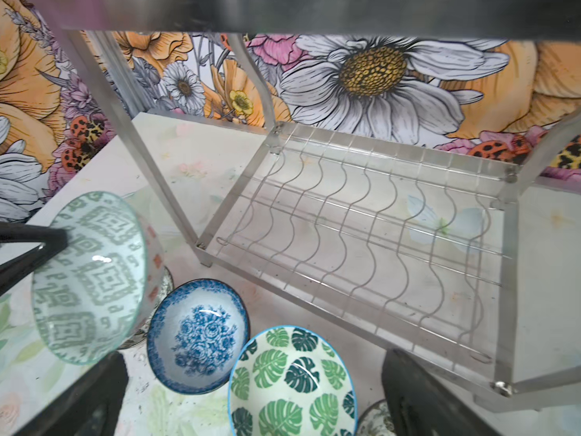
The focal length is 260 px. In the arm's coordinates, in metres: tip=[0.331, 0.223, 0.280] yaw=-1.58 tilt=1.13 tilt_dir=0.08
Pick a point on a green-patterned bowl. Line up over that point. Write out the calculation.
Green-patterned bowl: pixel (291, 394)
Spot straight below the gripper: (294, 407)
Offset right in the image ≈ -0.002 m
Offset up in the image ≈ 0.012 m
Image right, in the arm's axes = (cos(yaw), sin(yaw)) = (cos(-1.58), sin(-1.58)) = (-0.009, -1.000)
Image up, in the arm's axes = (-sin(yaw), cos(yaw)) = (1.000, -0.009)
Move = offset right · image right + offset up · image up = -0.002 · (-0.009, -1.000) + 0.012 · (1.000, -0.009) = (0.012, 0.002) m
New position = tip + move = (0.331, 0.223) + (0.012, 0.002) = (0.343, 0.225) m
Length of the move = √(0.012² + 0.002²) = 0.012 m
Lined up to begin with (within 0.02 m)? 0.012 < 0.02, so yes
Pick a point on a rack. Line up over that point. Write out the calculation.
Rack: pixel (372, 228)
Spot straight below the gripper: (294, 407)
Offset right in the image ≈ 0.143 m
Offset up in the image ≈ 0.216 m
Image right, in the arm's axes = (cos(yaw), sin(yaw)) = (cos(-1.58), sin(-1.58)) = (-0.009, -1.000)
Image up, in the arm's axes = (-sin(yaw), cos(yaw)) = (1.000, -0.009)
Move = offset right · image right + offset up · image up = 0.143 · (-0.009, -1.000) + 0.216 · (1.000, -0.009) = (0.215, -0.145) m
New position = tip + move = (0.331, 0.223) + (0.215, -0.145) = (0.546, 0.078) m
Length of the move = √(0.215² + (-0.145)²) = 0.259 m
Lined up to begin with (within 0.02 m)? 0.259 ≥ 0.02, so no
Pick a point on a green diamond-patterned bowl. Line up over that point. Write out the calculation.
Green diamond-patterned bowl: pixel (95, 287)
Spot straight below the gripper: (294, 407)
Offset right in the image ≈ -0.163 m
Offset up in the image ≈ 0.081 m
Image right, in the arm's axes = (cos(yaw), sin(yaw)) = (cos(-1.58), sin(-1.58)) = (-0.009, -1.000)
Image up, in the arm's axes = (-sin(yaw), cos(yaw)) = (1.000, -0.009)
Move = offset right · image right + offset up · image up = -0.163 · (-0.009, -1.000) + 0.081 · (1.000, -0.009) = (0.082, 0.162) m
New position = tip + move = (0.331, 0.223) + (0.082, 0.162) = (0.413, 0.385) m
Length of the move = √(0.082² + 0.162²) = 0.182 m
Lined up to begin with (within 0.02 m)? 0.182 ≥ 0.02, so no
